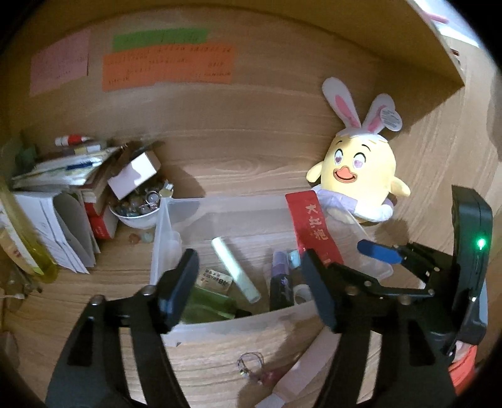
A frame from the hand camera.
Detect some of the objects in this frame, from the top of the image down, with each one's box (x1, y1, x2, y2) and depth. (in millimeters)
- orange sticky note: [102, 43, 235, 91]; 226 mm
- yellow duck plush toy: [307, 78, 410, 222]; 284 mm
- white small box: [108, 151, 161, 200]; 227 mm
- clear plastic bin: [150, 196, 393, 345]; 291 mm
- white bowl: [110, 206, 160, 229]; 245 mm
- white eraser: [211, 237, 261, 303]; 235 mm
- dark purple bottle: [270, 251, 294, 311]; 179 mm
- green glass bottle: [181, 286, 238, 323]; 159 mm

